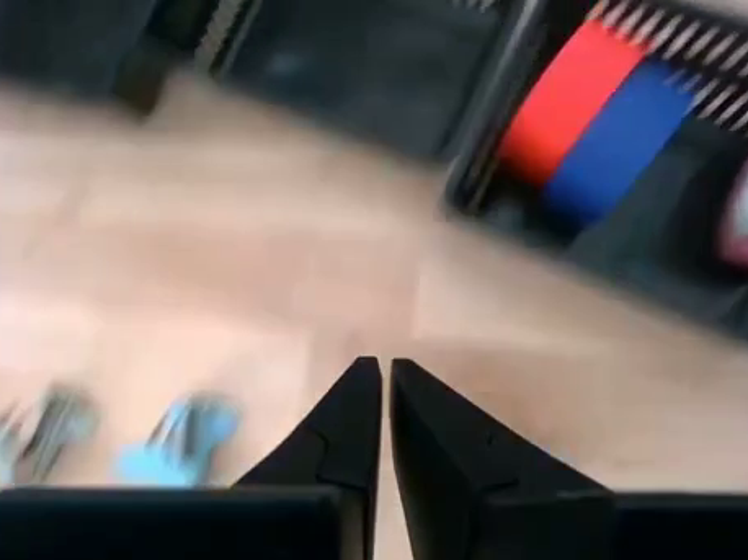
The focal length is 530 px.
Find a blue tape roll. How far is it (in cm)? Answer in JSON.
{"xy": [641, 116], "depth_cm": 19.2}
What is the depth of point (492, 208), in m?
0.25
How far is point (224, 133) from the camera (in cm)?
27.9
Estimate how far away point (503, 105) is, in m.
0.21
